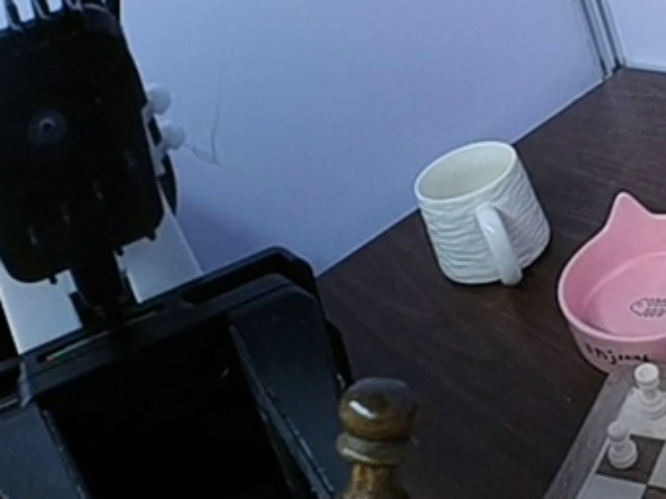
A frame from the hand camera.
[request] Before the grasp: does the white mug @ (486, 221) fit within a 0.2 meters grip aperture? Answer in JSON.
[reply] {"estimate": true}
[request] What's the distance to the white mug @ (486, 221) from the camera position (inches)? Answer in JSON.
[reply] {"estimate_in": 19.4}
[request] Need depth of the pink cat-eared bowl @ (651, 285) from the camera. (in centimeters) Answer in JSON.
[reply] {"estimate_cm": 44.4}
